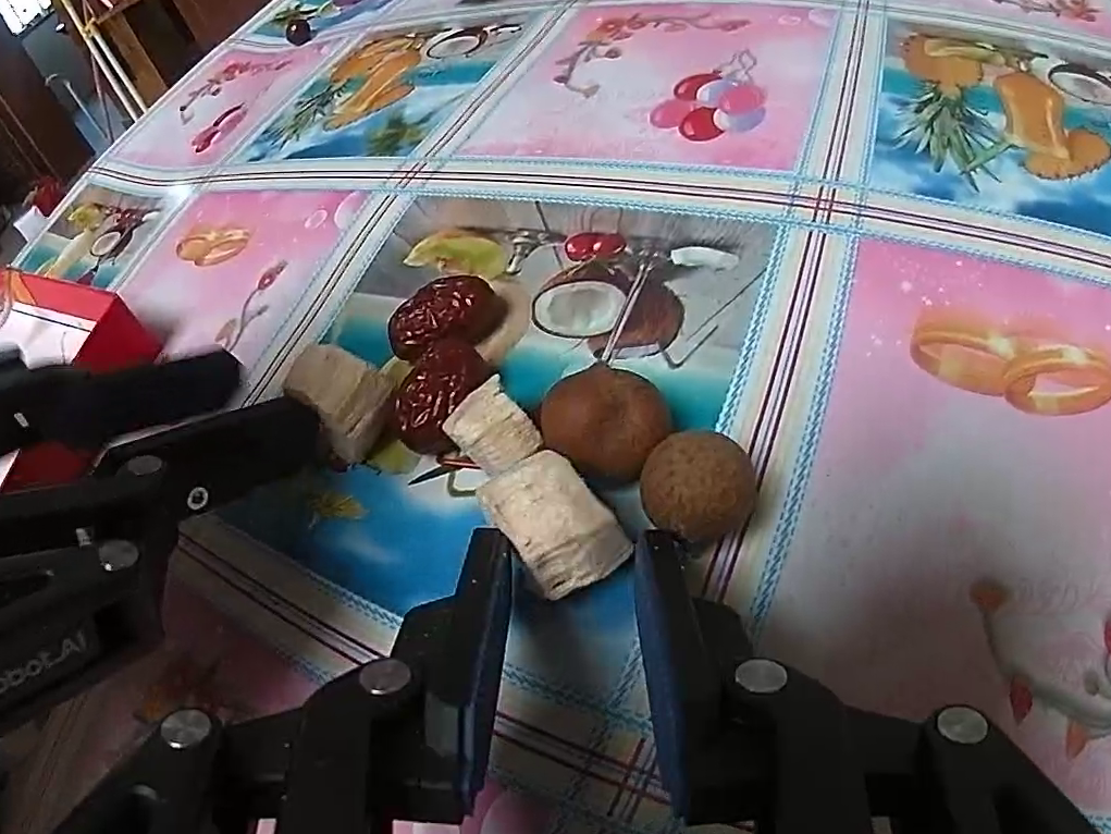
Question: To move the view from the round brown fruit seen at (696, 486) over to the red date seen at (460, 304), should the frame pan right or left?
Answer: left

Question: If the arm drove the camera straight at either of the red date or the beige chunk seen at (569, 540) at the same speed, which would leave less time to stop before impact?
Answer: the beige chunk

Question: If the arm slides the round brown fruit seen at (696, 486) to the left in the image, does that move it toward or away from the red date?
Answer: toward

